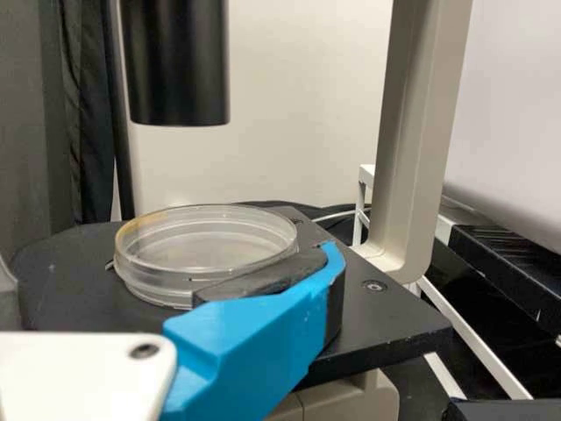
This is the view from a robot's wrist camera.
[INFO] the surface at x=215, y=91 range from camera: 16.5cm
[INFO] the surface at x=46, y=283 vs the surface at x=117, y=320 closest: the surface at x=117, y=320
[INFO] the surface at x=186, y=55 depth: 15.6cm
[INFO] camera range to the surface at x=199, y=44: 15.6cm
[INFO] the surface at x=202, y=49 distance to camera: 15.7cm
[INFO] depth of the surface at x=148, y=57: 15.8cm
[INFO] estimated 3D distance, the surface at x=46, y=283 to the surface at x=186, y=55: 13.9cm
